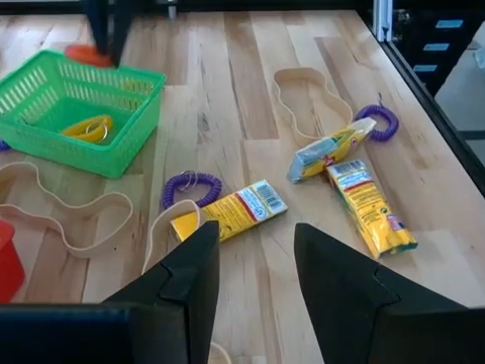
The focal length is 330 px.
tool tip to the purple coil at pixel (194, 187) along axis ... 0.194 meters
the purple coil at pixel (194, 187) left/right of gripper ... left
